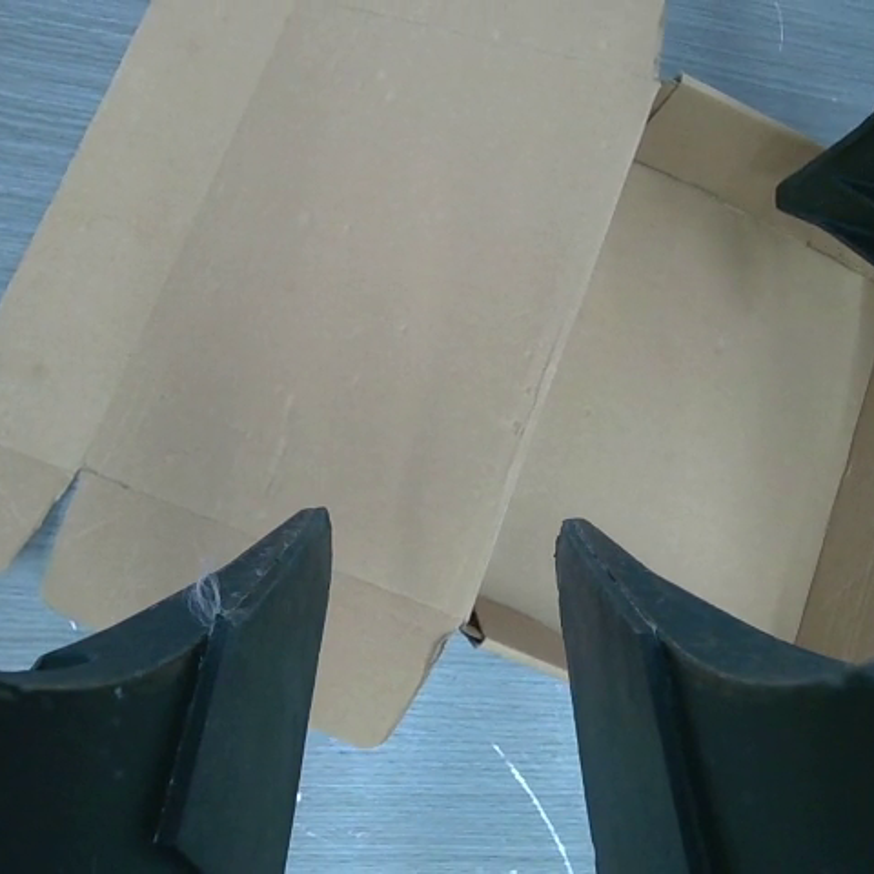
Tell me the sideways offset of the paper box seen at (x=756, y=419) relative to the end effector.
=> Right 0.165 metres
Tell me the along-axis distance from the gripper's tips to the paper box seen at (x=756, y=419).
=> 0.166 metres
